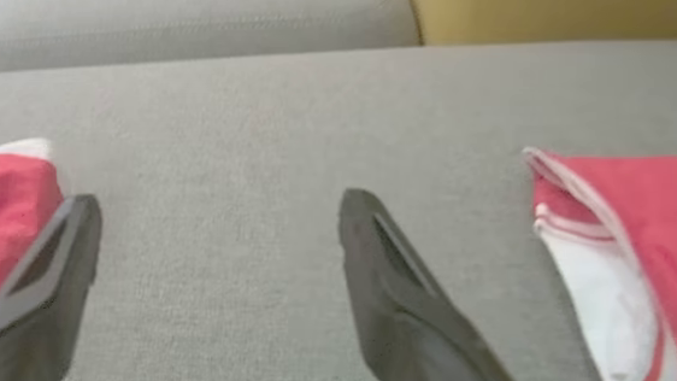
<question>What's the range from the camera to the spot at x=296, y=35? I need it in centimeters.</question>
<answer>63.2</answer>
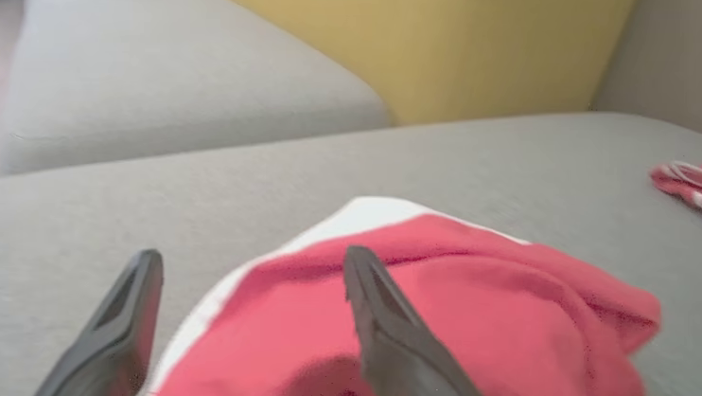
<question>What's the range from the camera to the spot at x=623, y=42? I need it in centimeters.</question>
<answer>79.8</answer>
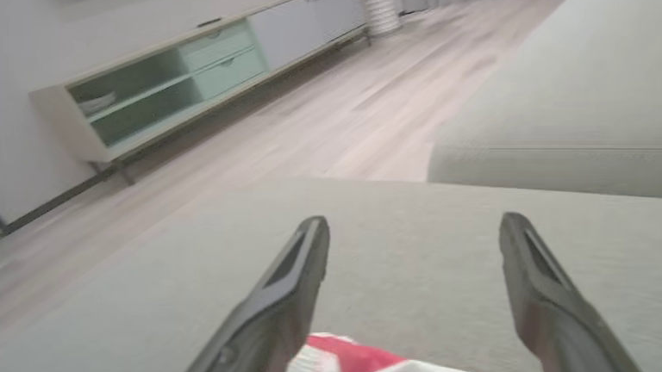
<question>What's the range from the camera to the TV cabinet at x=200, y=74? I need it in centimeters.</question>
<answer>233.5</answer>
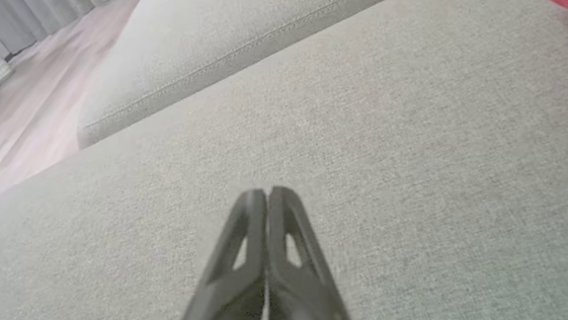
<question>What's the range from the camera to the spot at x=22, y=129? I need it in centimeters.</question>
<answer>217.7</answer>
